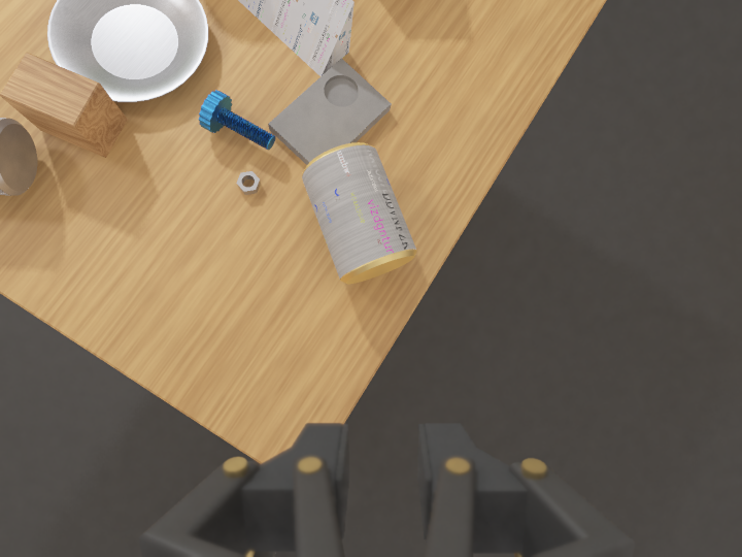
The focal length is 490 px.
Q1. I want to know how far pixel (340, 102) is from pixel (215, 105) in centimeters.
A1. roughly 12.3 centimetres

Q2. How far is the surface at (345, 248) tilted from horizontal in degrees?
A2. roughly 46 degrees

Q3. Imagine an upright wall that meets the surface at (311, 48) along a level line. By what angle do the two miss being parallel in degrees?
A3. roughly 30 degrees

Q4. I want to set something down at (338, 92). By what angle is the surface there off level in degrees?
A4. roughly 0 degrees

